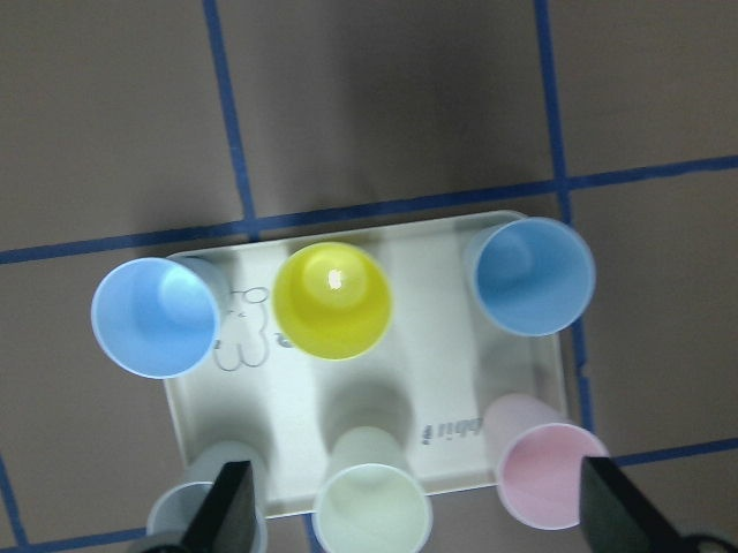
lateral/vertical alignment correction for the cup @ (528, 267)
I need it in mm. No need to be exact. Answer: right by 100, up by 39
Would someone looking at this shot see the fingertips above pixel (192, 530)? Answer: yes
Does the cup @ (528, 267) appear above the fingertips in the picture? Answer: yes
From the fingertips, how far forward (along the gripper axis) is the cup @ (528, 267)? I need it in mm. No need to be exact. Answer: 239
